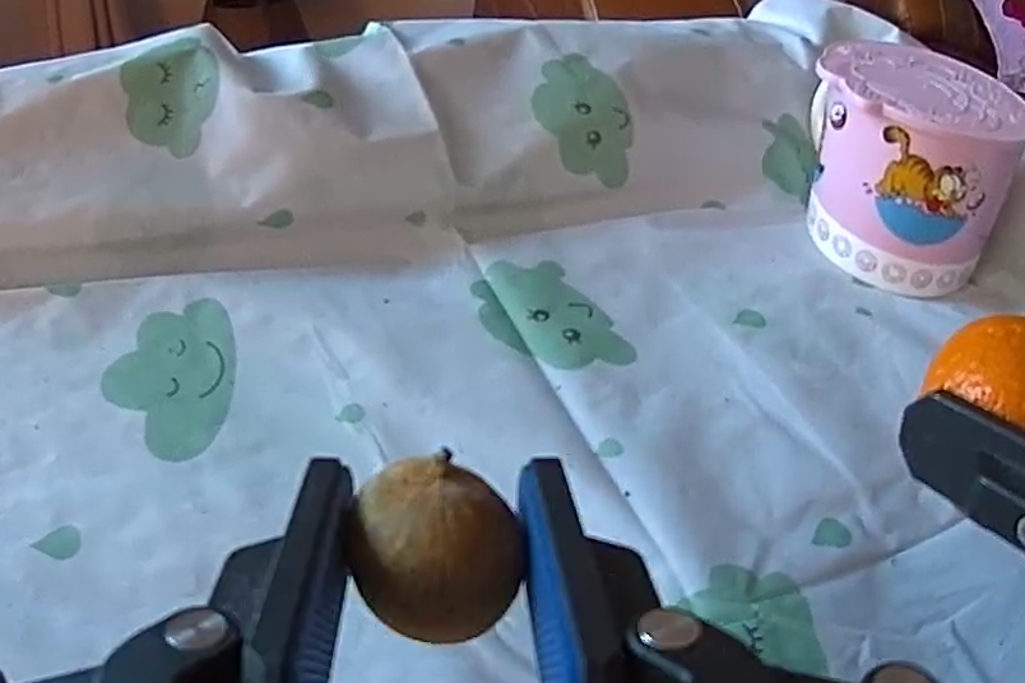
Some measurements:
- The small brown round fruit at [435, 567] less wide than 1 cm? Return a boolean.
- false
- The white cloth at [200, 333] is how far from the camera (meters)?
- 0.251 m
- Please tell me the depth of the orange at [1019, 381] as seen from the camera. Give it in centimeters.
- 11.4 cm
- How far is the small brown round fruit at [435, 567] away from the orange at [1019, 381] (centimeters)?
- 11.1 cm
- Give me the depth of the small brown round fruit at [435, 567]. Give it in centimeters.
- 10.1 cm
